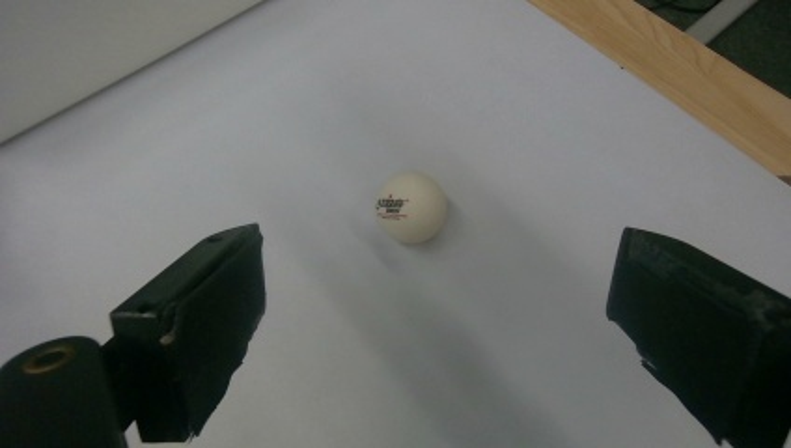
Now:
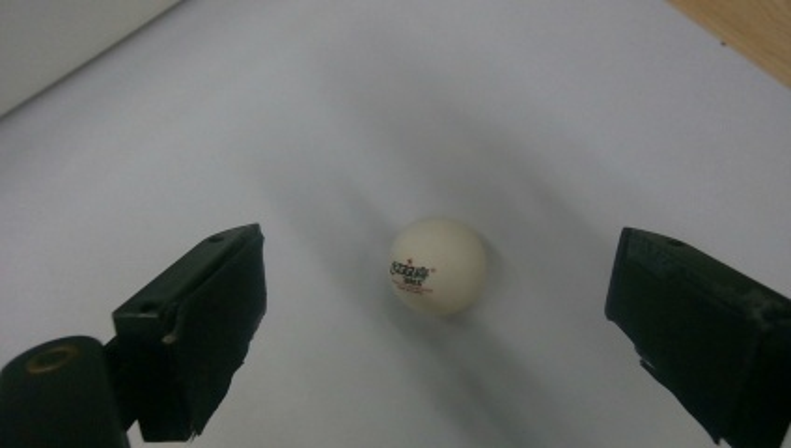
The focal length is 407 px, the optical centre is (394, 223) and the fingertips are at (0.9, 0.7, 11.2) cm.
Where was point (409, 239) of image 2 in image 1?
[389, 184]
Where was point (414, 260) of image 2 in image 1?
[393, 194]
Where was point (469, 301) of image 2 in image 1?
[434, 229]
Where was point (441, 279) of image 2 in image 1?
[413, 206]
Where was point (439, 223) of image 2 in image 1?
[410, 173]
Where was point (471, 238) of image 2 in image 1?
[432, 185]
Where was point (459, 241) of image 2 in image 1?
[424, 184]
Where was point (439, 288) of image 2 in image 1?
[411, 213]
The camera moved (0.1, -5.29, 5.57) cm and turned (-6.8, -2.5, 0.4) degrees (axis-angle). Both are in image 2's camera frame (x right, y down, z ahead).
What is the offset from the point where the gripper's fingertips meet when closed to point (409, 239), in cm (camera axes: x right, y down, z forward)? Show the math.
Match in image 1: (389, 184)
Lens distortion: small
With the camera's turn undone = (389, 184) rotated by (6.8, 2.5, -0.4) degrees = (406, 134)
Parallax in y = 134 - 239 = -105 px
Pixels from centre = 134 - 223 = -89 px
Depth = (focal length * move down - pixels from centre * move ahead) / parallax = (407 * (-5.29) - (-89) * 5.57) / (-105) = (-2153.03 - (-495.73)) / (-105) = -1657.3 / (-105) = 15.8 cm
Right of the camera = (x - centre x) * depth / focal length = (409 - 394) * 15.8 / 407 = 0.6 cm
Down from the camera = (y - centre y) * depth / focal length = (239 - 223) * 15.8 / 407 = 0.6 cm
From the fingertips = (right, down, depth) - fingertips = (0.6, 0.6, 15.8) - (0.9, 0.7, 11.2) = (-0.3, -0.1, 4.6) cm
Is that point where the fingertips would close? no
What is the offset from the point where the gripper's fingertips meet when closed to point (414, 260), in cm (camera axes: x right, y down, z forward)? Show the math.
Match in image 1: (393, 194)
Lens distortion: small
With the camera's turn undone = (393, 194) rotated by (6.8, 2.5, -0.4) degrees = (411, 145)
Parallax in y = 145 - 260 = -115 px
Pixels from centre = 145 - 223 = -78 px
Depth = (focal length * move down - pixels from centre * move ahead) / parallax = (407 * (-5.29) - (-78) * 5.57) / (-115) = (-2153.03 - (-434.46)) / (-115) = -1718.57 / (-115) = 14.9 cm
Right of the camera = (x - centre x) * depth / focal length = (414 - 394) * 14.9 / 407 = 0.7 cm
Down from the camera = (y - centre y) * depth / focal length = (260 - 223) * 14.9 / 407 = 1.4 cm
From the fingertips = (right, down, depth) - fingertips = (0.7, 1.4, 14.9) - (0.9, 0.7, 11.2) = (-0.2, 0.7, 3.7) cm
Is that point where the fingertips would close? no
